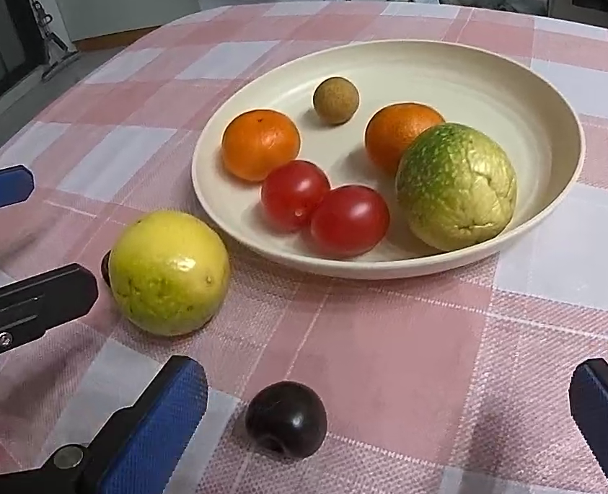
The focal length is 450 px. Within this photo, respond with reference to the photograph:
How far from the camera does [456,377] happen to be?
15.0 centimetres

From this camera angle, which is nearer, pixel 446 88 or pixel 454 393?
pixel 454 393

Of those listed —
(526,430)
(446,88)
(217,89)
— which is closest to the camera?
(526,430)

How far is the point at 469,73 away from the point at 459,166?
150mm

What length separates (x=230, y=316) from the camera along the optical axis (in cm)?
19.1

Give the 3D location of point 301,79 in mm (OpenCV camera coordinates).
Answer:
(-5, -114, 289)

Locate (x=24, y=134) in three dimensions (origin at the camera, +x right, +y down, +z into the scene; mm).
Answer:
(-305, -115, 394)

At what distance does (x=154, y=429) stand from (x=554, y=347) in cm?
14.1

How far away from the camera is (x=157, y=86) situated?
380mm

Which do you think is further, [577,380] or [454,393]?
[454,393]

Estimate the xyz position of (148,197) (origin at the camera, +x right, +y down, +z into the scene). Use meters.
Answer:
(-0.098, -0.030, 0.263)

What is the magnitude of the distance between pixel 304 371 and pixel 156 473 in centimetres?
8.8

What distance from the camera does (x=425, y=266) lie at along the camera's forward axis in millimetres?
155

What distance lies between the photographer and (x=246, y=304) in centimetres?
19.4

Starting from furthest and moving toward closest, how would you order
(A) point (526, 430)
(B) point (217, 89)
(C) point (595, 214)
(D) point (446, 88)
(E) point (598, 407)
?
(B) point (217, 89) > (D) point (446, 88) > (C) point (595, 214) > (A) point (526, 430) > (E) point (598, 407)

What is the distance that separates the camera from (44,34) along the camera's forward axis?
223.1cm

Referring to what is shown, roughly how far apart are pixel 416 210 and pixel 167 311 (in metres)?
0.103

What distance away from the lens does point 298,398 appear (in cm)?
13.9

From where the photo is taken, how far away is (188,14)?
74.90 inches

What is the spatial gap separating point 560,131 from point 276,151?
0.152 meters

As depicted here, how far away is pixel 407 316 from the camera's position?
0.565 ft

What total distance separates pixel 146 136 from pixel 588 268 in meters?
0.304
